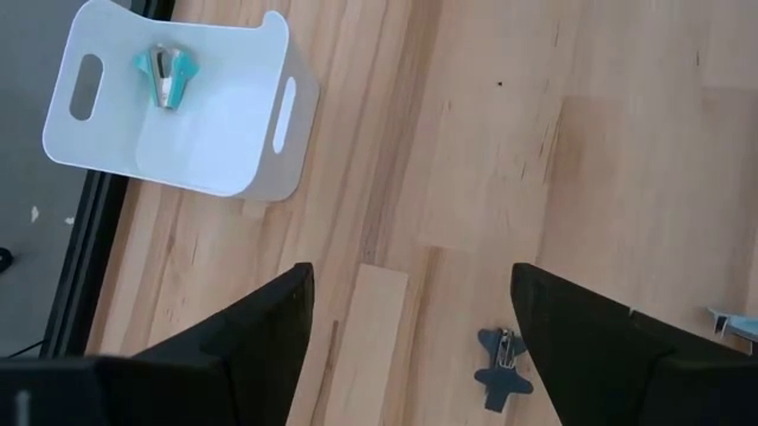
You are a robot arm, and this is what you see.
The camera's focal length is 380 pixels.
<question>A hand reaching in from which edge of the photo is more likely to knock the teal staple remover, right or left?</question>
<answer>Left</answer>
<question>From the point of view of a person staring straight into this camera, is the white bin seen at x=222, y=147 toward their right or left?</question>
<answer>Right</answer>
<question>If this image were spun half a turn, would the gripper appear right of the teal staple remover?</question>
<answer>No</answer>
